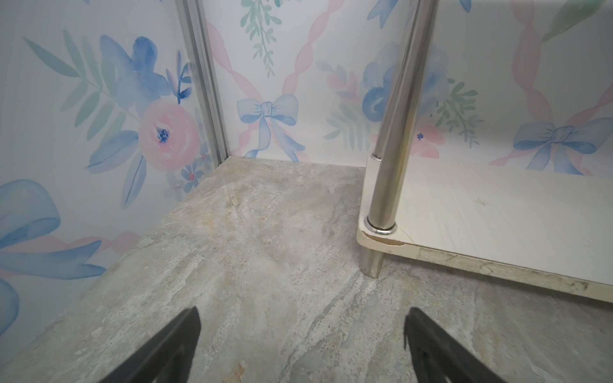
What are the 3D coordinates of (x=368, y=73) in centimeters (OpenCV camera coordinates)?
(12.8, -21.8, 41.0)

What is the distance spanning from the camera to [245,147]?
53.5 cm

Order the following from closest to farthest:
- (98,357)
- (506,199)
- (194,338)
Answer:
1. (194,338)
2. (98,357)
3. (506,199)

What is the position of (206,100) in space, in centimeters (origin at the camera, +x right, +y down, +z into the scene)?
(-20.7, -19.2, 46.4)

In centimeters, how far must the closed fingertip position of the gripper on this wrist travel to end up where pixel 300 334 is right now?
11.8

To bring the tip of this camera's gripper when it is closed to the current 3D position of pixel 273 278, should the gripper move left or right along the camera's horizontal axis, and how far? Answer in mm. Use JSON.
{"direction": "left", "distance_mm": 32}

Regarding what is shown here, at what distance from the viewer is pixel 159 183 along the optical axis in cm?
38.0

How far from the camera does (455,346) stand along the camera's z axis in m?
0.070

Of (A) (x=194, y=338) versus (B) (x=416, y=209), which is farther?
(B) (x=416, y=209)

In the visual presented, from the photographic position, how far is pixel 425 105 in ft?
1.360

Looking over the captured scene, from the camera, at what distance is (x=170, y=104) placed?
39.2 centimetres

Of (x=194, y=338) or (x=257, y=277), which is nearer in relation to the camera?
(x=194, y=338)

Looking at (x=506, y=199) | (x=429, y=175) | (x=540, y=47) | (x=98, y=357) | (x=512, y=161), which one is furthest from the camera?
(x=512, y=161)

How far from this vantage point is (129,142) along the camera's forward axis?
1.059 feet

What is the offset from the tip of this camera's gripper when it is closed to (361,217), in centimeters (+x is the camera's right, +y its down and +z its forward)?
(6.0, -3.0, 12.1)

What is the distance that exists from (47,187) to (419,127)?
22.46 inches

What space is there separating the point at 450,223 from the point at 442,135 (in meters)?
0.299

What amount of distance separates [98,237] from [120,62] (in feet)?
0.758

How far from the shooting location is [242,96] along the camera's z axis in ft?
1.563

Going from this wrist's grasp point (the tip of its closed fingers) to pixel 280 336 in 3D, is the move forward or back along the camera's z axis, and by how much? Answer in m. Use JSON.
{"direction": "forward", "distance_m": 0.096}

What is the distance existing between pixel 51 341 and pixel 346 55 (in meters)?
0.526

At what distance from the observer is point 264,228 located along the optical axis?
1.001 ft

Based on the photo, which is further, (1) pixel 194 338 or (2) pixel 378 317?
(2) pixel 378 317

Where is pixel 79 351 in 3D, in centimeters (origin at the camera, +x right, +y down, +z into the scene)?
(-19.3, 12.7, 18.5)

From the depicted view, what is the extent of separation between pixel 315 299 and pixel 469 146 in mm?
433

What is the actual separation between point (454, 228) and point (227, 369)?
230 mm

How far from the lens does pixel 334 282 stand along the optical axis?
235mm
